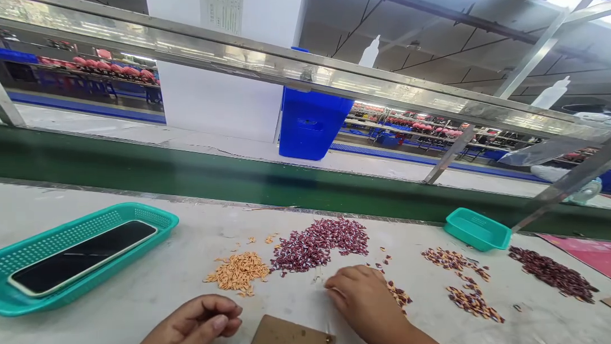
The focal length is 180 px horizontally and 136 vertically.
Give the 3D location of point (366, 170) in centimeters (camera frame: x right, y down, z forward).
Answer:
(36.1, -1.4, 106.2)

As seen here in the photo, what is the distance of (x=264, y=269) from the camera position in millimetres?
358

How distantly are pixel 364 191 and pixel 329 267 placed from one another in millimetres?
519

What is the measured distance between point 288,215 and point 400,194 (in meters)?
0.609

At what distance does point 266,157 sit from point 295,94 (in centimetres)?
42.1

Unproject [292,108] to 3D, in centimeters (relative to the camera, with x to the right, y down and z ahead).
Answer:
(-6.3, -40.2, 85.9)

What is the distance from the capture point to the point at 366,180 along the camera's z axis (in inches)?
35.55

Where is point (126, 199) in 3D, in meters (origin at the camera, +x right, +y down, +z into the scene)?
(-0.469, 0.094, 0.469)

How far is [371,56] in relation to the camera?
39.3cm

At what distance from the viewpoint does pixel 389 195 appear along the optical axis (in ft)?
2.746

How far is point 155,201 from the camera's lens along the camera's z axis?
1.582ft

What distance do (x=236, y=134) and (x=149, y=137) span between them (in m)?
0.459

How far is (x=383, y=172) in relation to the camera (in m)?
1.091

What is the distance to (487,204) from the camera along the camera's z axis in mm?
947

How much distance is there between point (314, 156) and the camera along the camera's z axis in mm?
1063

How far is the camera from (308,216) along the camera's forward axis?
537mm
